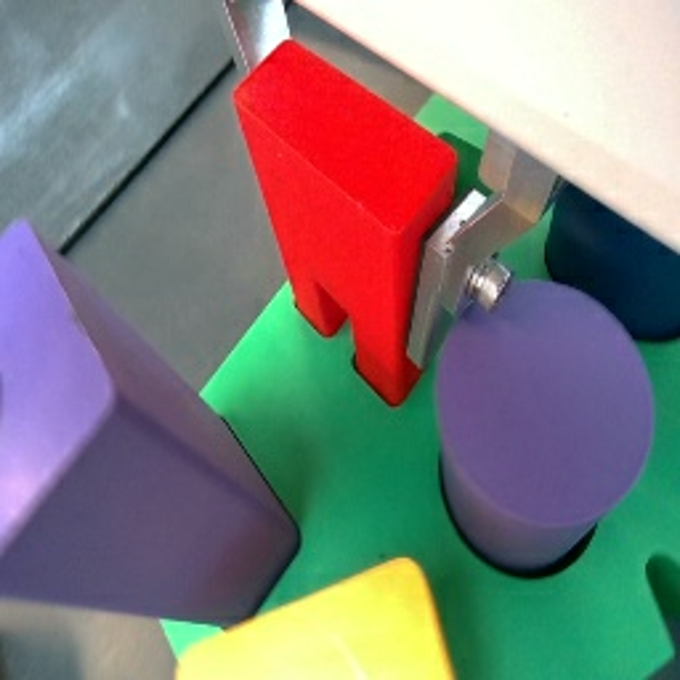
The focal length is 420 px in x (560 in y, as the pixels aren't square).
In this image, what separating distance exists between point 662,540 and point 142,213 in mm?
348

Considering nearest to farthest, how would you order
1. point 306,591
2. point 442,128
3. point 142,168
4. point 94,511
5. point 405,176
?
point 94,511 < point 405,176 < point 306,591 < point 442,128 < point 142,168

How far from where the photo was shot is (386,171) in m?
0.103

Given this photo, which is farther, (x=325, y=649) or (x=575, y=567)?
(x=575, y=567)

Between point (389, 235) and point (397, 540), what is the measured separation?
90 millimetres

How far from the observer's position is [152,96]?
351 millimetres

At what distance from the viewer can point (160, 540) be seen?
0.098 metres

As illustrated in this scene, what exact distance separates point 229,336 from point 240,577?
0.483 ft

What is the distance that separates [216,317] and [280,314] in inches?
3.44

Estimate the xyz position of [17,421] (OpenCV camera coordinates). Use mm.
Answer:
(-59, 11, 77)

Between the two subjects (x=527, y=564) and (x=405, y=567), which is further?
(x=527, y=564)

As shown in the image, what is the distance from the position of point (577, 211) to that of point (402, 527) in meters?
0.102

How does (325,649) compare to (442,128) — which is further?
(442,128)

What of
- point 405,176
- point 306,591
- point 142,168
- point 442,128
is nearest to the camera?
point 405,176

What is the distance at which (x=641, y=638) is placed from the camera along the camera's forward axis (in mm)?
119

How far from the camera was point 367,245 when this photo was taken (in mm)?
108

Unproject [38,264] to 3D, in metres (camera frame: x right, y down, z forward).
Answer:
(-0.066, -0.013, 0.093)

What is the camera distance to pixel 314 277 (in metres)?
0.152

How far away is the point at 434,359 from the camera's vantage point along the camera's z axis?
0.571 feet

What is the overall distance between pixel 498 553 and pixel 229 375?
0.411 feet

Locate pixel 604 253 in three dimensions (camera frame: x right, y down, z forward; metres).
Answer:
(0.088, -0.021, 0.134)

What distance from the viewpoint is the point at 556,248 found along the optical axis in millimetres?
157

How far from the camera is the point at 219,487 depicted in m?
0.105
